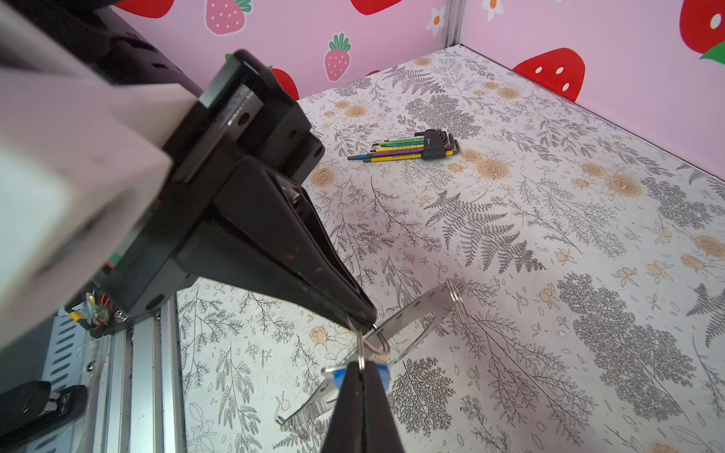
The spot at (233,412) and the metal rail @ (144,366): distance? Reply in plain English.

~11.7 centimetres

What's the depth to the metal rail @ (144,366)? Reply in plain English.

The depth is 29.6 centimetres.

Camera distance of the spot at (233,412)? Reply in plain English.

Its depth is about 26.4 centimetres.

